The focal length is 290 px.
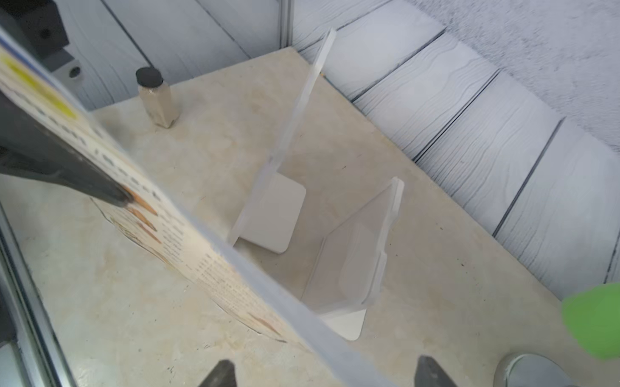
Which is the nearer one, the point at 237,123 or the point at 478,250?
the point at 478,250

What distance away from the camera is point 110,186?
0.475ft

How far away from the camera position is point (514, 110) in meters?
0.481

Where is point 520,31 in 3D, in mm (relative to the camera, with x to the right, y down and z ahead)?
(335, -239, 436)

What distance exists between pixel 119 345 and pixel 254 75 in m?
0.569

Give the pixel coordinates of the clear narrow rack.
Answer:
(349,257)

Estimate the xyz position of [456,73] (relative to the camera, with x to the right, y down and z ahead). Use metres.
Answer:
(0.282, -0.213, 0.533)

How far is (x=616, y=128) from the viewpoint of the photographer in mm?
384

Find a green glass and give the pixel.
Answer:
[617,318]

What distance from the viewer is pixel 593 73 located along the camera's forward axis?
383 mm

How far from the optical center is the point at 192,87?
66.9cm

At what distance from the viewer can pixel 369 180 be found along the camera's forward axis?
0.604 meters

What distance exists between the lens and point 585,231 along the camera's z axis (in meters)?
0.448

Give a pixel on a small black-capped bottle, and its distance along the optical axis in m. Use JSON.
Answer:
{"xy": [155, 101], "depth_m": 0.564}

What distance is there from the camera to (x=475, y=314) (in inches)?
18.89

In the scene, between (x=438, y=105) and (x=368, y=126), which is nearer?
(x=438, y=105)

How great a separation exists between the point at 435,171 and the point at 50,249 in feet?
2.373

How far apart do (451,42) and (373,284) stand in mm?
468

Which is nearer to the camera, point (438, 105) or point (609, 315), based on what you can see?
point (609, 315)

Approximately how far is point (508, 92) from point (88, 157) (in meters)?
0.583
